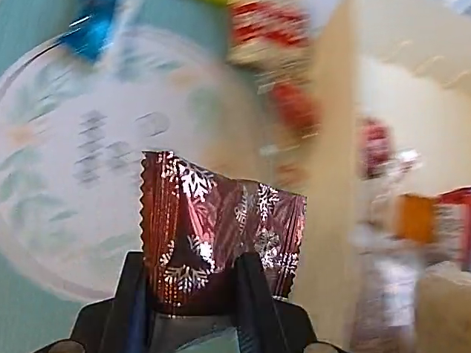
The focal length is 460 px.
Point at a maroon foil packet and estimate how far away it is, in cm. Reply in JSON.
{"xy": [202, 217], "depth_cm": 11.3}
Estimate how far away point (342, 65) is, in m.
0.291
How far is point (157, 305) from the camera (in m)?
0.108
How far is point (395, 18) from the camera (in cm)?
33.8
